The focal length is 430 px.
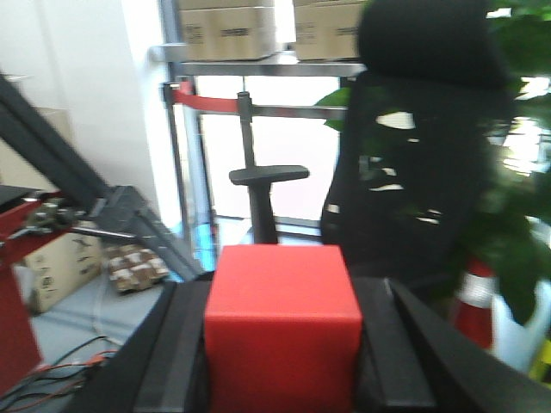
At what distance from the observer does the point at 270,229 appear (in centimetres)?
119.4

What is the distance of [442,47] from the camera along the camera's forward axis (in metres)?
0.876

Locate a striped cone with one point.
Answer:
(473,311)

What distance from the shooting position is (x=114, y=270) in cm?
200.3

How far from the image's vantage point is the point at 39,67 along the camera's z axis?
210.5 cm

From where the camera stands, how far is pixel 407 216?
1001 millimetres

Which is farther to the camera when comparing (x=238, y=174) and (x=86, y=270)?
(x=86, y=270)

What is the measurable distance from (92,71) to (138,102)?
10.42 inches

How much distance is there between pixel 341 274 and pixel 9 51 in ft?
8.337

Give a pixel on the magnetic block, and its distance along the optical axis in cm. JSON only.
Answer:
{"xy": [281, 319], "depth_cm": 8.0}

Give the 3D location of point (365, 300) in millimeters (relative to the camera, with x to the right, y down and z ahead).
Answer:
(19, 23, 89)

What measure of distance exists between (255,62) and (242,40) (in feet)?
0.273

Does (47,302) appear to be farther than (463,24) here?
Yes

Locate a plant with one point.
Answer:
[516, 216]

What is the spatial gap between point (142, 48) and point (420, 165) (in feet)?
4.766

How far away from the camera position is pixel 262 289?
87 millimetres

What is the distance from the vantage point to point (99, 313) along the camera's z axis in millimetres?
1769

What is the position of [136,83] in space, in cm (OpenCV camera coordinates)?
(-63.5, -49.8, 194.9)

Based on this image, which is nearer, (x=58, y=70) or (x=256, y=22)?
(x=256, y=22)

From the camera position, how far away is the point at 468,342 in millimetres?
77
